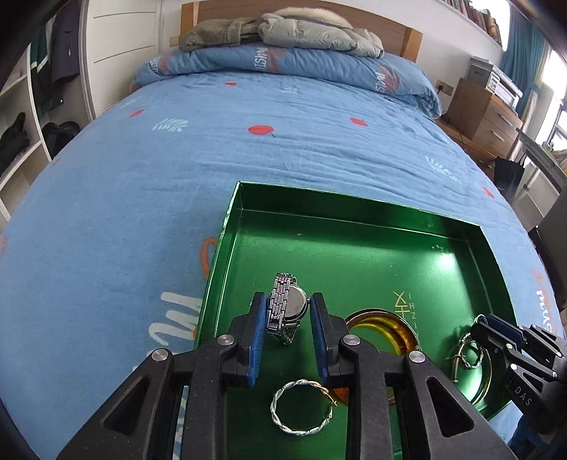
[request] If I'm looking through this camera, how far away is the spot at pixel (x=158, y=257) (centimeters)? Just the number.
[reply] 16.8
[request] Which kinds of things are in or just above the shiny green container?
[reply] a watch and metal rings or bangles
[request] How far is the watch at pixel (x=286, y=307) to the tray at pixel (x=354, y=216) (centimeters)? Just the number.
[reply] 13.5
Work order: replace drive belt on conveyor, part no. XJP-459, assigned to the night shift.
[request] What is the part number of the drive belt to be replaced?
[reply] XJP-459
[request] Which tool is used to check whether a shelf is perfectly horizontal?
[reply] a spirit level
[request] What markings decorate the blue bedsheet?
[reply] red spots and white scribbled markings
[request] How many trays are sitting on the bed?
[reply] There is one tray on the bed.
